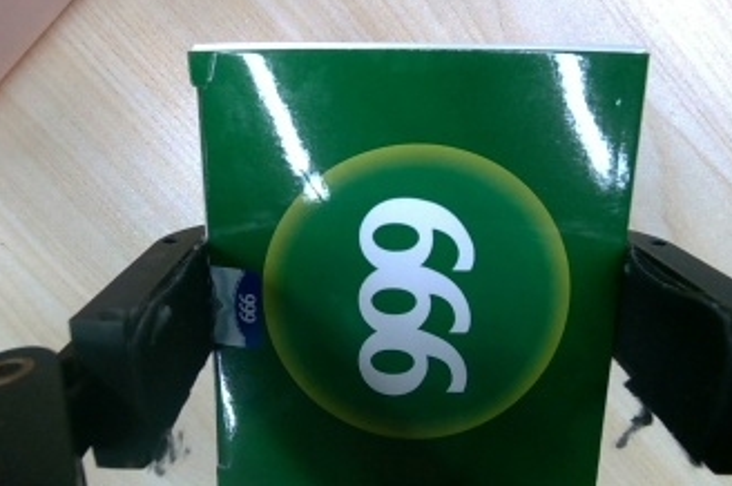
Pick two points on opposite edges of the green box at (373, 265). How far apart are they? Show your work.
Physical span ~ 6.9 cm
Opposite edges: (215, 265), (619, 265)
Span in the image = 619 - 215 = 404 px
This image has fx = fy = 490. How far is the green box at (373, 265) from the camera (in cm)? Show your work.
Distance = focal length * physical span / span in the image = 490 * 6.9 / 404 = 8.4 cm
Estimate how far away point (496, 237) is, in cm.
8.0
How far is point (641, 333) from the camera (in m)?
0.079
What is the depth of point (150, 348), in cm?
6.7
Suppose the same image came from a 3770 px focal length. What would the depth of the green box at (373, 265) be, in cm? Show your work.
Distance = focal length * physical span / span in the image = 3770 * 6.9 / 404 = 64.4 cm
